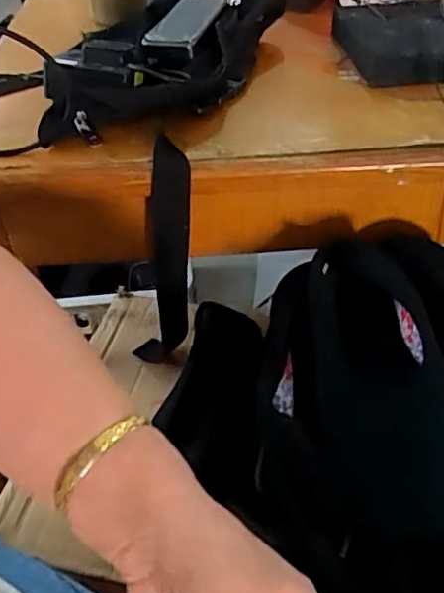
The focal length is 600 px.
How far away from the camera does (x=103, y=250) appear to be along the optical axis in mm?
552

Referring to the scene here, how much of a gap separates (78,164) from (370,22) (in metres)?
0.34

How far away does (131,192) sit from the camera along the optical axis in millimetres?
485

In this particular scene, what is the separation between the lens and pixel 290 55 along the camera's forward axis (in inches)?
24.13

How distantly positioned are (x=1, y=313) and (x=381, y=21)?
1.591ft

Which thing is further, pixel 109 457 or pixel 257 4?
pixel 257 4

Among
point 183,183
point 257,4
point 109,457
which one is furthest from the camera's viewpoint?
point 257,4

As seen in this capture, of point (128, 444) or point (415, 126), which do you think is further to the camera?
point (415, 126)

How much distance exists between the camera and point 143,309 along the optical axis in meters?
0.76

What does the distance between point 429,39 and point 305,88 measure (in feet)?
0.42

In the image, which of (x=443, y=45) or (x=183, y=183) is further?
(x=443, y=45)

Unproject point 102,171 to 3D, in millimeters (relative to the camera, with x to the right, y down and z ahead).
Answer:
(-97, -101, 475)

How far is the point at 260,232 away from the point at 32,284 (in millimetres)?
246

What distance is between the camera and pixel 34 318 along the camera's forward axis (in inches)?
13.14

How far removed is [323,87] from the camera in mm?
559

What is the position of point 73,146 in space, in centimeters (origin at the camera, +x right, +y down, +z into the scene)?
(-12.4, -12.7, 49.1)

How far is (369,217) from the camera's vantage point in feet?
1.77

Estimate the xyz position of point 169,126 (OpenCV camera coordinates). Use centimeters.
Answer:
(-4.5, -14.7, 50.0)

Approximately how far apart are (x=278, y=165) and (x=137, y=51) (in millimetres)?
169

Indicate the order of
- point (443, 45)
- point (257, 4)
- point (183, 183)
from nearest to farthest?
point (183, 183)
point (443, 45)
point (257, 4)

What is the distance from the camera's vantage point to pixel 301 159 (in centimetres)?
47.7

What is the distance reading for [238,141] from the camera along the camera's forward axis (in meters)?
0.49

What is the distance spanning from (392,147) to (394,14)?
221 mm
